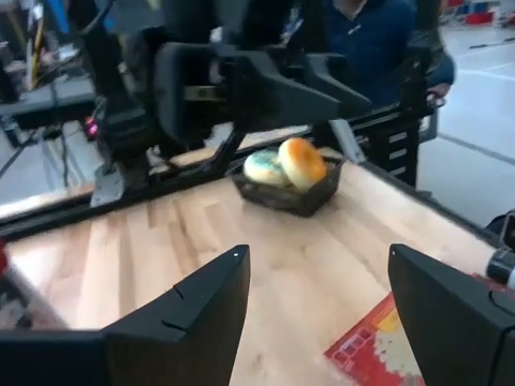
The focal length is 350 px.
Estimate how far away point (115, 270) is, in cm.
44.6
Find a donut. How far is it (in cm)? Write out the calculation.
Position in the image: (302, 161)
Opposite edges: (287, 141), (315, 183)
Size in the image = √((315 − 287)² + (183 − 141)²) = 50 px
Actual size ≈ 7.1 cm
Depth = focal length × actual size ÷ size in the image = 350 × 7.1 ÷ 50 = 49.7 cm
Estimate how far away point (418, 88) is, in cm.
75.5
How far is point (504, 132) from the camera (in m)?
2.806
